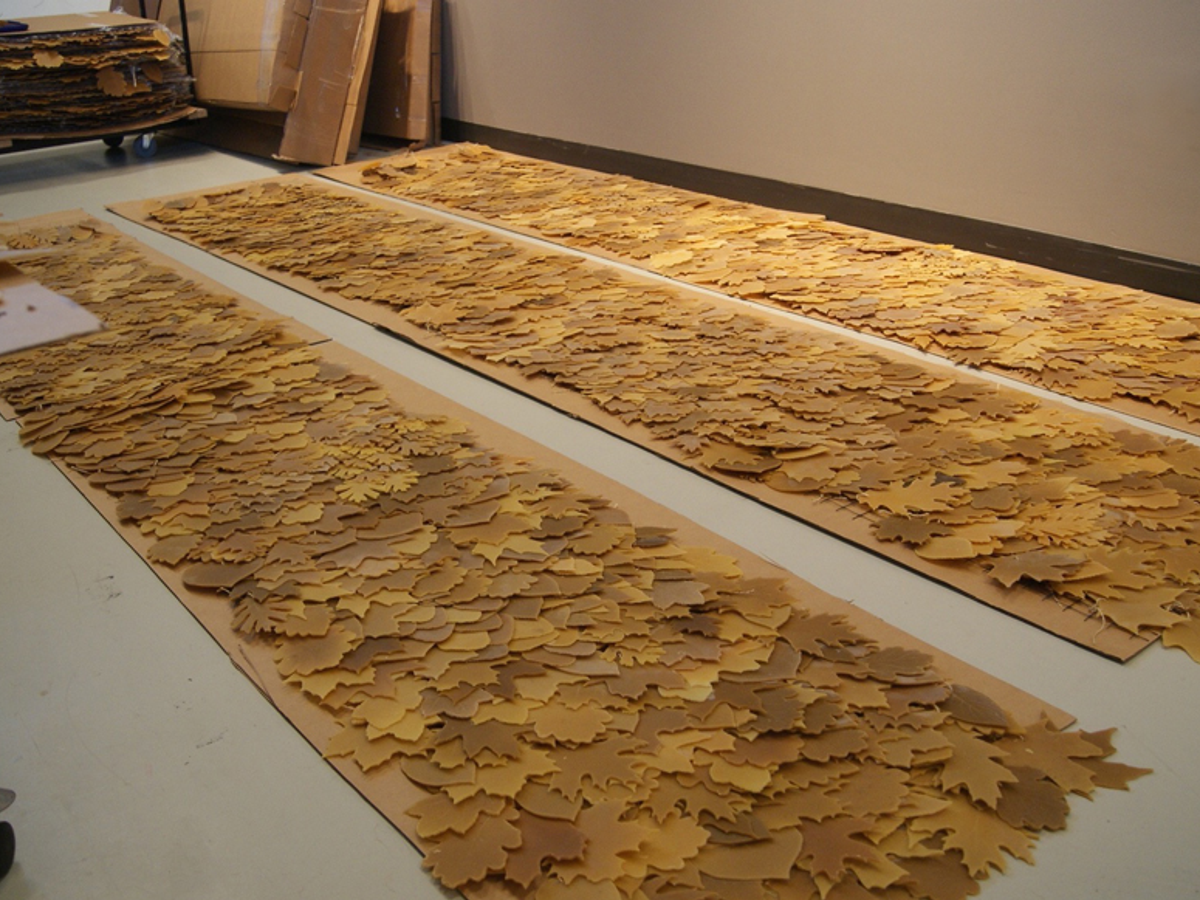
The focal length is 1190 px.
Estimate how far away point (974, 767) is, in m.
1.369
